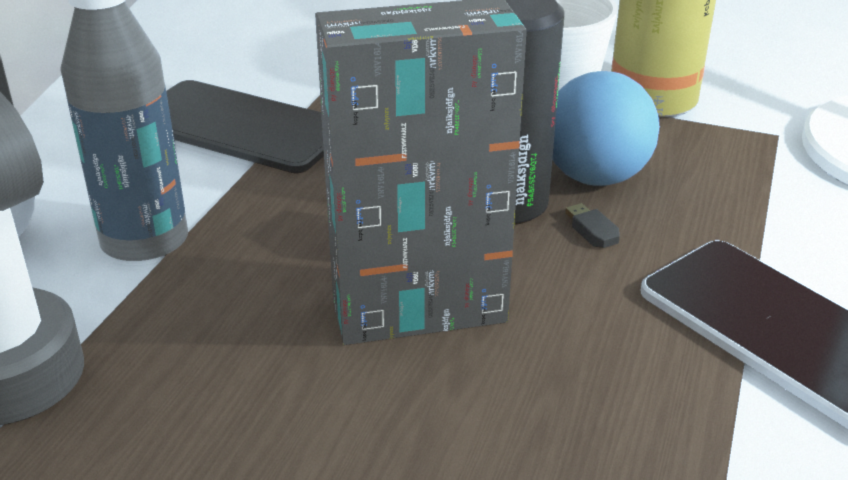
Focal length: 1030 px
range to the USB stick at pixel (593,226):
61 centimetres
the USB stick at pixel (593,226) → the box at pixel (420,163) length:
17 centimetres
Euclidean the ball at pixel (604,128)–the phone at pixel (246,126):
25 centimetres
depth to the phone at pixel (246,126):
71 centimetres
